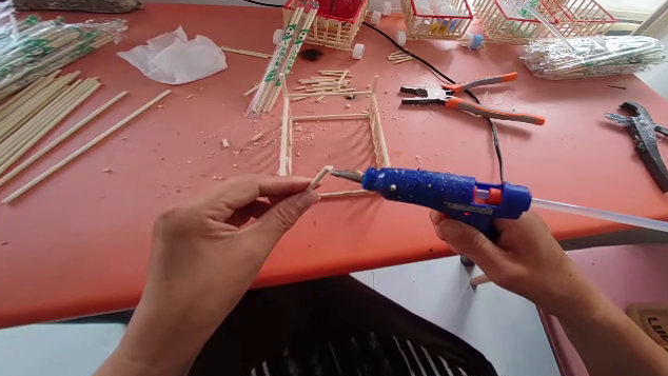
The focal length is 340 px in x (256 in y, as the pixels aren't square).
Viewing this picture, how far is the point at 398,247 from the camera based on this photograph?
0.333 metres

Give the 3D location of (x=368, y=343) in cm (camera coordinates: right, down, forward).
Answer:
(4.2, 20.8, 42.2)

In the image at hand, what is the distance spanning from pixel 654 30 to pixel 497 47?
83.4 cm

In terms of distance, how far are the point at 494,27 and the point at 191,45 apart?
46.6 centimetres

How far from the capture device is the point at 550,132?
0.404 metres

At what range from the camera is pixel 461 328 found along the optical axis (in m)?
0.999

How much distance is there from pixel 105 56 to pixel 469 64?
1.683 ft

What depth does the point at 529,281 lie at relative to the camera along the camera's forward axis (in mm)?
225

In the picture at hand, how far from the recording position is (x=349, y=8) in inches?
17.48

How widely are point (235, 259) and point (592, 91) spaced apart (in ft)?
1.888

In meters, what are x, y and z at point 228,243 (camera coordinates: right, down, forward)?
(-0.058, 0.039, 0.231)

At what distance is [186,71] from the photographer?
43.1 cm

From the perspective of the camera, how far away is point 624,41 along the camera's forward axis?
0.413 metres

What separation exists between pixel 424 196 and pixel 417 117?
23.9 cm

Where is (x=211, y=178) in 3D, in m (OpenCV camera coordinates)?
(-0.117, -0.016, 0.368)

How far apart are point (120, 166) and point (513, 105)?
0.480 metres

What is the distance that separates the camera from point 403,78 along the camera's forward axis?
1.458 feet

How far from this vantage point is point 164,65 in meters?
0.430
